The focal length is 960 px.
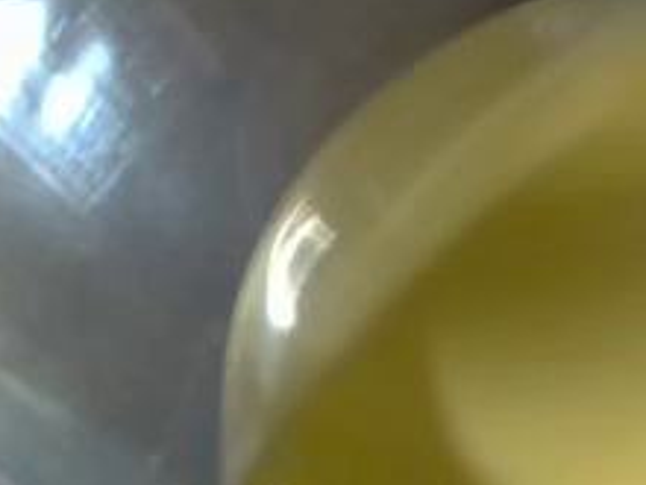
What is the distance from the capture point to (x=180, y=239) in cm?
19.4

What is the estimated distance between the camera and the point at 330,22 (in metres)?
0.188

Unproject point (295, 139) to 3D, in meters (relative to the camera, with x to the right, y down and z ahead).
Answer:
(-0.006, -0.021, 0.192)

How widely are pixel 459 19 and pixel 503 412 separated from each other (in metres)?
0.081

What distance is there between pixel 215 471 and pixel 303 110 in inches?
3.13

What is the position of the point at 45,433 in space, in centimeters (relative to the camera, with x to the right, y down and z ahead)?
(-6.0, 4.1, 20.0)

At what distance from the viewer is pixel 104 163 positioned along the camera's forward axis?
0.622 ft

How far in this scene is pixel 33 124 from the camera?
18.7 centimetres

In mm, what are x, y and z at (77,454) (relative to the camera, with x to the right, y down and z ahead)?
(-53, 46, 202)

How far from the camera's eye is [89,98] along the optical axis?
0.613 ft

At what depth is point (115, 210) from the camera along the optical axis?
192 mm

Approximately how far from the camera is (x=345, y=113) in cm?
19.2

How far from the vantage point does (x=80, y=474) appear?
20.3 cm

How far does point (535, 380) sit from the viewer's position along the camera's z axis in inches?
5.83
